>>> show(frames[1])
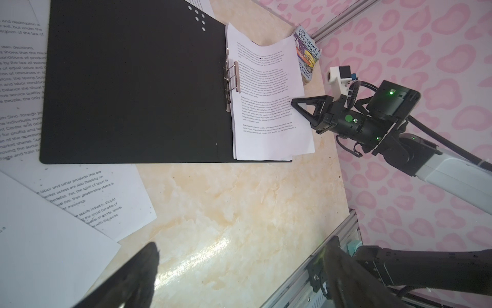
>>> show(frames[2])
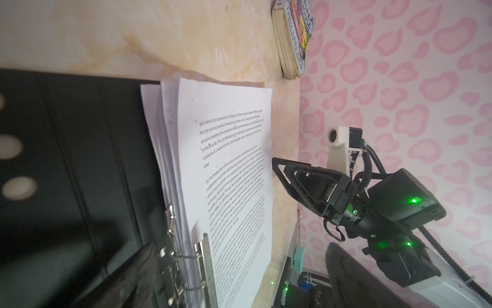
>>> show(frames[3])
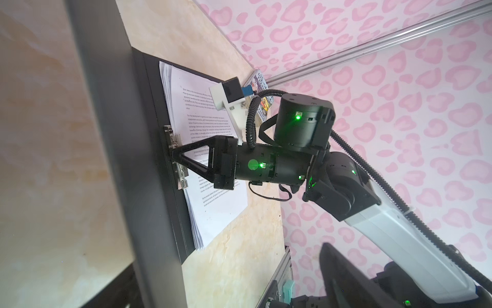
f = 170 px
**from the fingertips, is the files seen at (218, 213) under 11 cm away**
no

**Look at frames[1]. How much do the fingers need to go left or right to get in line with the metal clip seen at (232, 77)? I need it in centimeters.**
left: 1.1 cm

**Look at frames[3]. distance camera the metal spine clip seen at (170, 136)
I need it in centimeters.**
roughly 28.3 cm

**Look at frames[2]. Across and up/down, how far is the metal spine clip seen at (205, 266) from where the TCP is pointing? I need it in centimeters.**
left: 2.6 cm, down: 4.7 cm

